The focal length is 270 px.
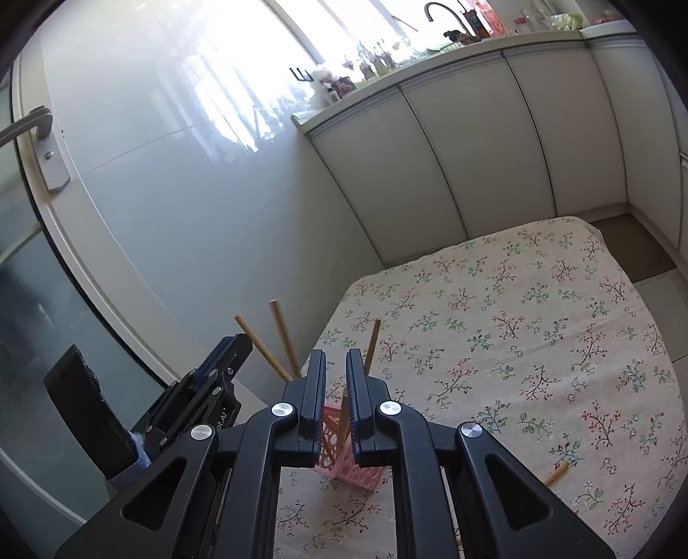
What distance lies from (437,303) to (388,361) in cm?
13.9

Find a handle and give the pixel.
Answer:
(39, 129)

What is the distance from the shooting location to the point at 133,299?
0.880 feet

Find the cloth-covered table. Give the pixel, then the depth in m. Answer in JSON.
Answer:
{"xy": [516, 301], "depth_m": 0.351}

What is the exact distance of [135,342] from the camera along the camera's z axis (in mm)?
258

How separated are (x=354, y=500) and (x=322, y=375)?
0.877ft

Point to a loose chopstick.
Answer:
[557,471]

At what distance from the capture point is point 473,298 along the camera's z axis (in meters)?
0.413

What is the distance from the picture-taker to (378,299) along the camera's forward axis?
565 mm

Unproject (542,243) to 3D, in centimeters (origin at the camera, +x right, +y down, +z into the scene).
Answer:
(39.8, -9.0, 38.7)

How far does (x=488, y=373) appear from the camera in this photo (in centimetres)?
29.7

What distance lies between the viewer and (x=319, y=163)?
93.9 cm

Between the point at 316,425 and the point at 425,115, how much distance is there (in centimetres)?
94.6

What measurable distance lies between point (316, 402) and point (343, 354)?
41.1 centimetres

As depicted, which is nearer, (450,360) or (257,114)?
(450,360)

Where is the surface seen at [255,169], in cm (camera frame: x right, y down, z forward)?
(-22.7, -34.0, 66.3)

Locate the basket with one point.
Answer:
[357,469]

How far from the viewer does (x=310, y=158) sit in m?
0.891

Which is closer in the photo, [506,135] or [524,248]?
[524,248]

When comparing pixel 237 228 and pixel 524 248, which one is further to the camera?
pixel 237 228

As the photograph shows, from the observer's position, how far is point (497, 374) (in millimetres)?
287
